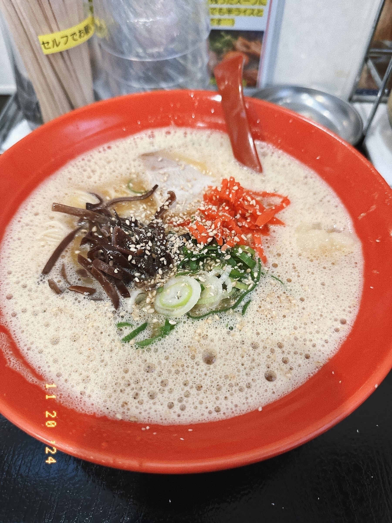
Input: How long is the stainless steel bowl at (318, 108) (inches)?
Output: 4 inches.
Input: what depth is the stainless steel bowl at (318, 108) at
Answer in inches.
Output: 15 inches.
